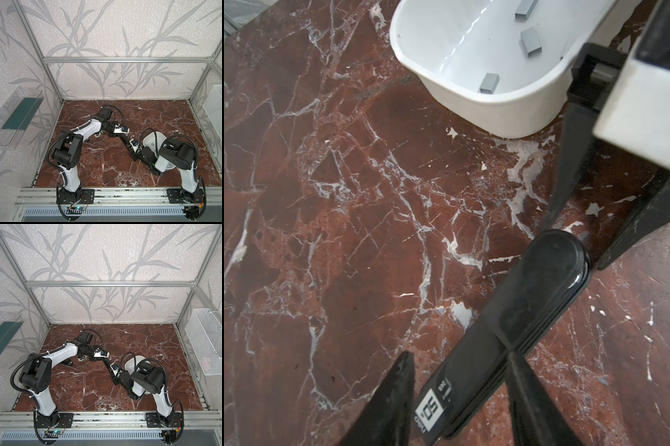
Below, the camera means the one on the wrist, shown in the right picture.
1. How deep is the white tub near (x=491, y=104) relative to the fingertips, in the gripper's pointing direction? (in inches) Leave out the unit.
4.7
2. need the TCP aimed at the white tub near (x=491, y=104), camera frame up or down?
up
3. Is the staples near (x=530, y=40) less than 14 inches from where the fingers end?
Yes.
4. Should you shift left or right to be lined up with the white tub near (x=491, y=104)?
right
